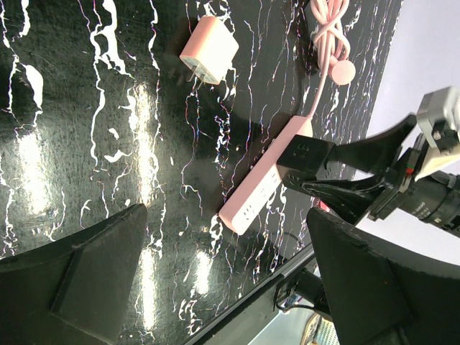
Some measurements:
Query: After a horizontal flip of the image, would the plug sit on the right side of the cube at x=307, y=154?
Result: yes
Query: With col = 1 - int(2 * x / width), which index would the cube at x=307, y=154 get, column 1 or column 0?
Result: column 0
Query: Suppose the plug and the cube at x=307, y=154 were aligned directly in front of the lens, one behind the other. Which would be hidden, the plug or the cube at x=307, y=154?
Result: the cube
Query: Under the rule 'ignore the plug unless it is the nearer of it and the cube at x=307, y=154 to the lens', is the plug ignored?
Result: no
